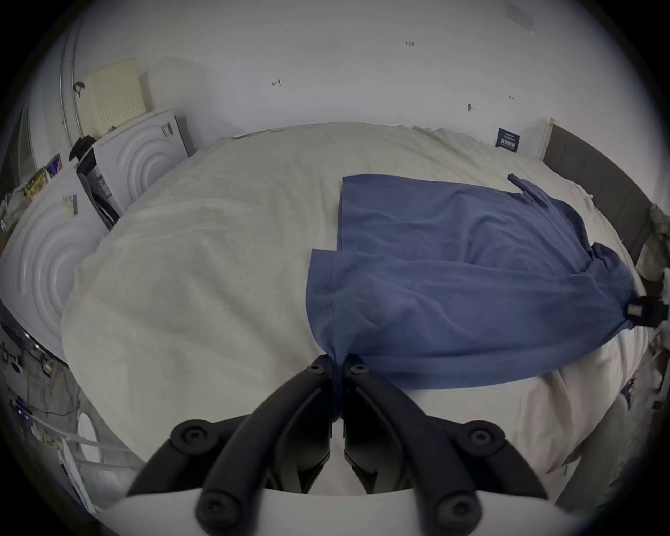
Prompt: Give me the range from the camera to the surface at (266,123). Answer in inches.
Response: About 32.8 inches.

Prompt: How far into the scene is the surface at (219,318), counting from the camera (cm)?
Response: About 18.2 centimeters.

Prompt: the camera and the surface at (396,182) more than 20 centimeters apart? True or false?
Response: True.

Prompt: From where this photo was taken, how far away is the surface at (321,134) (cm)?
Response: About 59.2 centimeters.

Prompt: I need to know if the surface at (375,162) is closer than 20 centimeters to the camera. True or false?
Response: False.

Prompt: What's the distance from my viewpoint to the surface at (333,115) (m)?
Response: About 0.796 meters.

